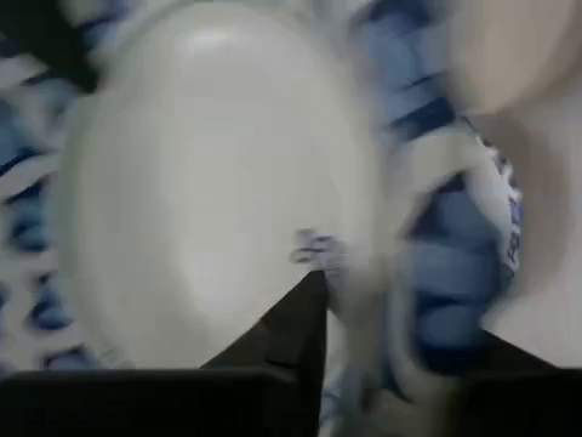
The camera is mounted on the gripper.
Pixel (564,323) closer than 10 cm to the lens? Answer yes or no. no
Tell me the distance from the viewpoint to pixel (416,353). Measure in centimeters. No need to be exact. 7
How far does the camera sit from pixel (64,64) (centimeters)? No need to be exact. 16
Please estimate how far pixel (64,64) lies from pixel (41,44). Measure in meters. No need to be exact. 0.01
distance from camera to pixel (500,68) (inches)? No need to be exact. 11
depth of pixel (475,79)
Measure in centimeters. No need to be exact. 29
